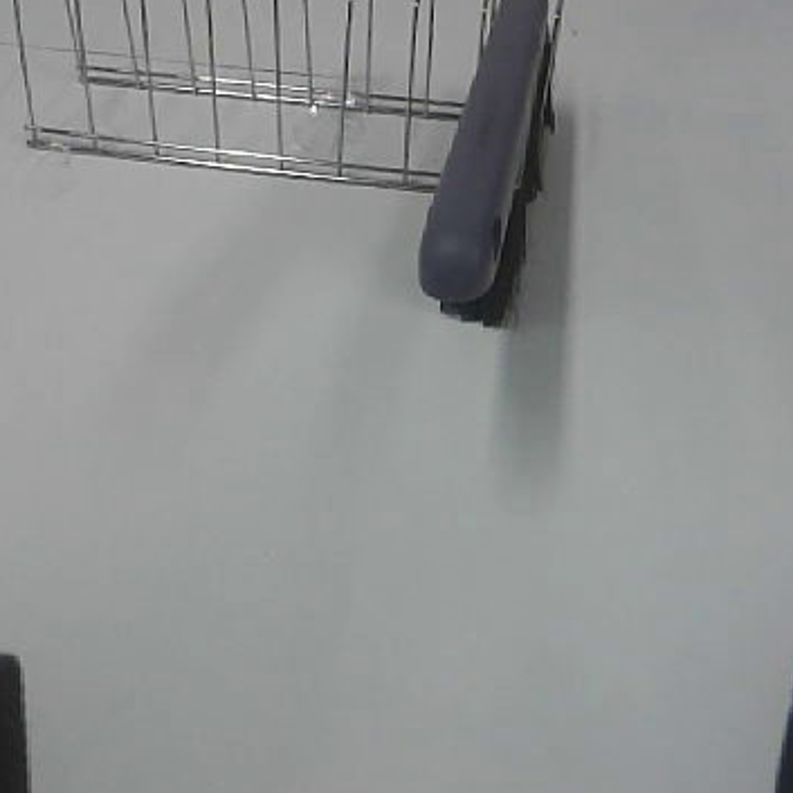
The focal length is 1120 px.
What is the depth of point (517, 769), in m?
0.391
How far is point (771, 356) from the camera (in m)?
0.554
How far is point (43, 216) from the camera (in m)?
0.617
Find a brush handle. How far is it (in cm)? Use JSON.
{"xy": [481, 174], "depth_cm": 42.6}
